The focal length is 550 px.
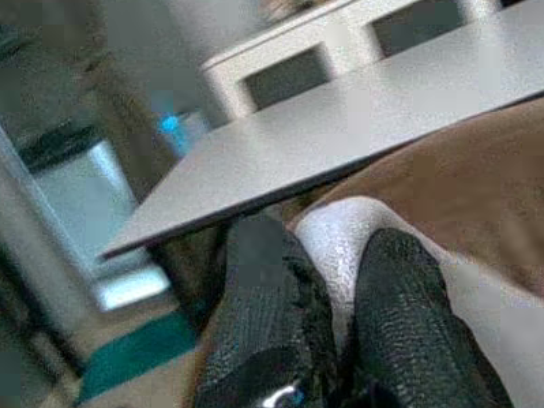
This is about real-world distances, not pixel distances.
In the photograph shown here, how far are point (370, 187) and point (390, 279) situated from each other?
0.613 metres

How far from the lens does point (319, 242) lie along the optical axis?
89 millimetres

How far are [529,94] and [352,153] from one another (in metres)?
0.249

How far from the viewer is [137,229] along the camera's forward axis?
37.86 inches

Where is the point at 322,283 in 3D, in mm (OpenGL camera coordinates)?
(7, -11, -76)

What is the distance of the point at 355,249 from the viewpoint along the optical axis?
0.085 m

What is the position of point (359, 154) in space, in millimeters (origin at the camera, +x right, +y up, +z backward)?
(125, 70, -791)

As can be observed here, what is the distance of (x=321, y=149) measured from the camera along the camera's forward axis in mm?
898

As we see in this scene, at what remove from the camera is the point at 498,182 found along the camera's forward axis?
622 mm

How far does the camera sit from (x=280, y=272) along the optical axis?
2.84 inches

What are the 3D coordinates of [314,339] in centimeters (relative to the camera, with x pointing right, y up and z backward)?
(0.5, -1.6, -6.4)

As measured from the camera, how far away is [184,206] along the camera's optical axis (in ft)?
3.109

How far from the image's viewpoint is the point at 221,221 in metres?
0.868

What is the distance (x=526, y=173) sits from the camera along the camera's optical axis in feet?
2.015

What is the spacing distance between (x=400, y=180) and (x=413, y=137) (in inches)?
4.85
